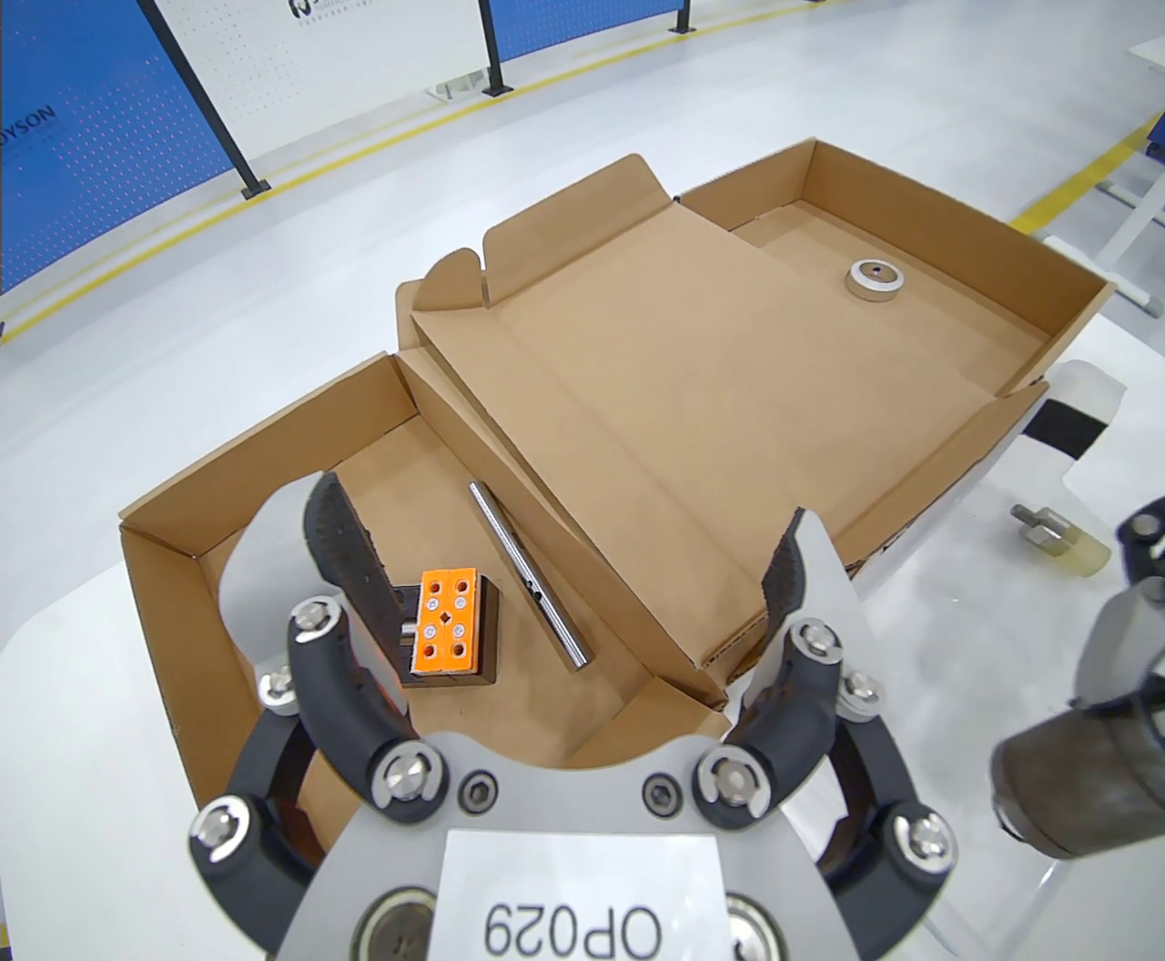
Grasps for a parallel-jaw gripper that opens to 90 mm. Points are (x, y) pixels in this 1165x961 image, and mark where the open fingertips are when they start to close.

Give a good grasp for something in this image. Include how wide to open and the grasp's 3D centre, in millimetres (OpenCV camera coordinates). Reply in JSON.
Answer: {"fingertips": [[836, 273], [907, 298]], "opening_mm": 70, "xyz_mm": [299, -198, 411]}

